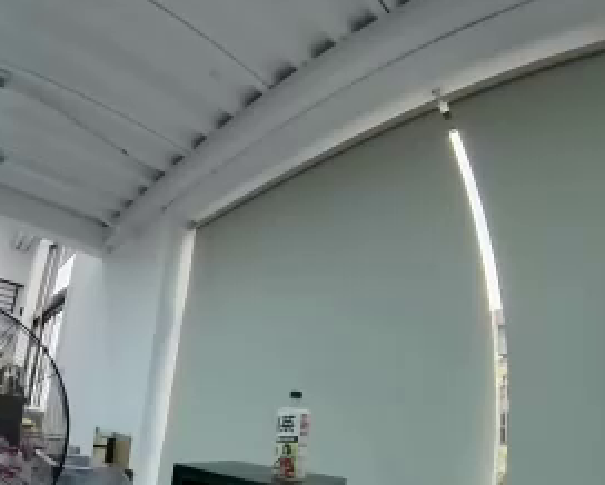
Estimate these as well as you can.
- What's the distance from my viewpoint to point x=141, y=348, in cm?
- 212.9 centimeters
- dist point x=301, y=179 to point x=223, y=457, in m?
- 1.678 meters
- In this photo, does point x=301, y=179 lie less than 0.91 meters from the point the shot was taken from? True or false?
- False
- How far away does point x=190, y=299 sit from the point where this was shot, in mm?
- 2363 millimeters
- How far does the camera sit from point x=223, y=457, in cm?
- 154.3 centimeters
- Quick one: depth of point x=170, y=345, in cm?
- 215.3 centimeters
